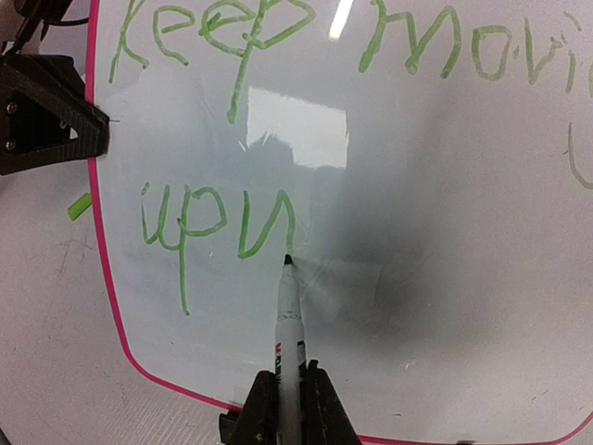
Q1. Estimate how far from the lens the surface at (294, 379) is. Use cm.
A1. 8.6 centimeters.

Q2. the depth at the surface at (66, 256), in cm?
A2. 28.9 centimeters.

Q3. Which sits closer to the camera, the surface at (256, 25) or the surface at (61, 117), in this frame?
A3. The surface at (256, 25).

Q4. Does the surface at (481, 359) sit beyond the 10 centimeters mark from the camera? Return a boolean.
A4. True

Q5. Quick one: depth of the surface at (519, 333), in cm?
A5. 12.1 centimeters.

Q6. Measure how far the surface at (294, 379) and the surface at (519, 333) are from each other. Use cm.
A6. 11.7 centimeters.

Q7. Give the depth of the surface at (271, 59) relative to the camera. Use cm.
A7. 10.7 centimeters.

